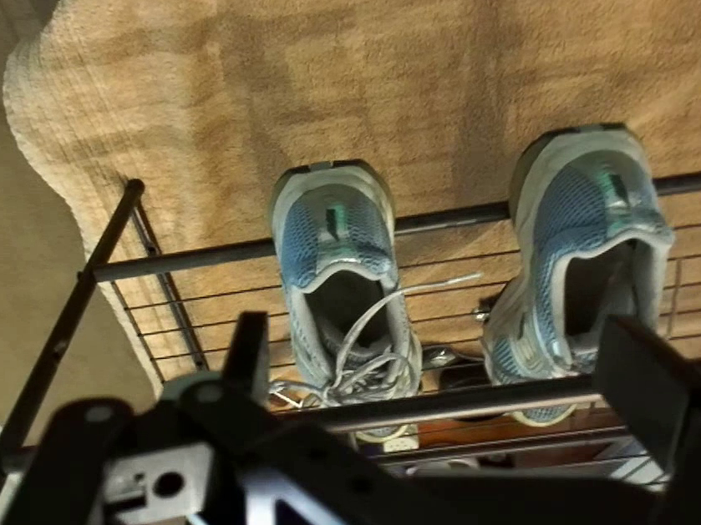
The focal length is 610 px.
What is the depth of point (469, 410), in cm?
31.7
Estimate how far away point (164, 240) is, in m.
0.63
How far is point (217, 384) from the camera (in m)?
0.12
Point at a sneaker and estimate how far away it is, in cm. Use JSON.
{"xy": [595, 234], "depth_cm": 34.3}
